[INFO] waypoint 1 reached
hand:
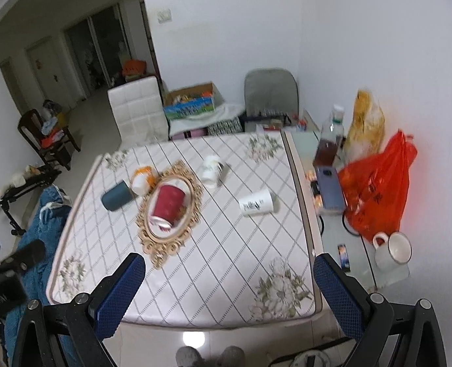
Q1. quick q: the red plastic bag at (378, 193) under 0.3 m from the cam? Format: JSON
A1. {"estimate": false}

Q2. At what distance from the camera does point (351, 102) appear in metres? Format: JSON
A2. {"estimate_m": 0.699}

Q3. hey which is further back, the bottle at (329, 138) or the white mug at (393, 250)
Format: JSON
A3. {"estimate": "bottle"}

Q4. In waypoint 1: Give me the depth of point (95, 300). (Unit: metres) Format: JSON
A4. {"estimate_m": 0.062}

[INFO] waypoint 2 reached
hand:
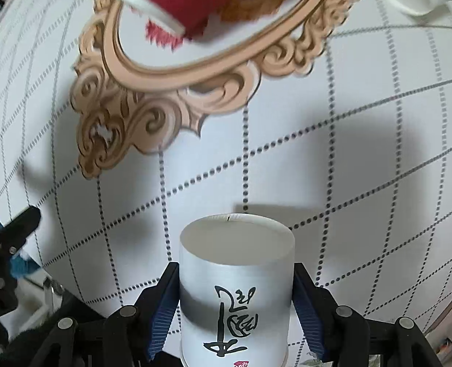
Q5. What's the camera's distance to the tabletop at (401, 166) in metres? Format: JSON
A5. {"estimate_m": 0.128}

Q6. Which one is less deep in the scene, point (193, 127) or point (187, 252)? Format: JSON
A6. {"estimate": "point (187, 252)"}

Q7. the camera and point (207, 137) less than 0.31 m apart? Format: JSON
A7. {"estimate": true}

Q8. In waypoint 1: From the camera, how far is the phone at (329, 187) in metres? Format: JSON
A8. {"estimate_m": 0.554}

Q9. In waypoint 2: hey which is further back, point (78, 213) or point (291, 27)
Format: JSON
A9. {"estimate": "point (78, 213)"}

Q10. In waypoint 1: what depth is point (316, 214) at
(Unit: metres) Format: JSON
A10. {"estimate_m": 0.569}

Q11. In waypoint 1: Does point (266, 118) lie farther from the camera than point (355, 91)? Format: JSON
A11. {"estimate": true}

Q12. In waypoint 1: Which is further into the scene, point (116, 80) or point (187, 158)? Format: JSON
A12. {"estimate": "point (116, 80)"}

